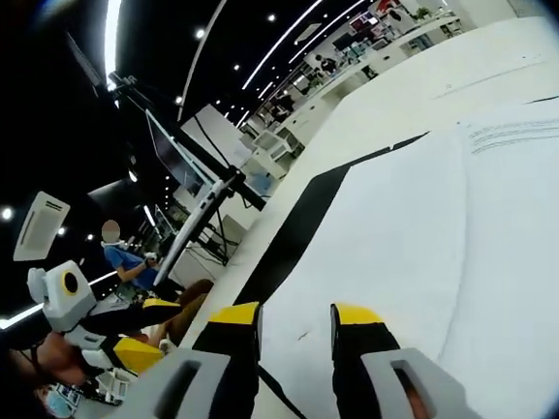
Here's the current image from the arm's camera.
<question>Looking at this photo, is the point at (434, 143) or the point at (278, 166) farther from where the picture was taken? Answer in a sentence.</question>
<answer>I'd go with the point at (278, 166).</answer>
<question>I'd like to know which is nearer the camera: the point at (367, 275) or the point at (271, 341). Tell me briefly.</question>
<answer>Closer: the point at (367, 275)</answer>
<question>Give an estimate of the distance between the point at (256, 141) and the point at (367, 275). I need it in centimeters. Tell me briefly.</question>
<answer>Around 332.9 centimetres, point to point.</answer>
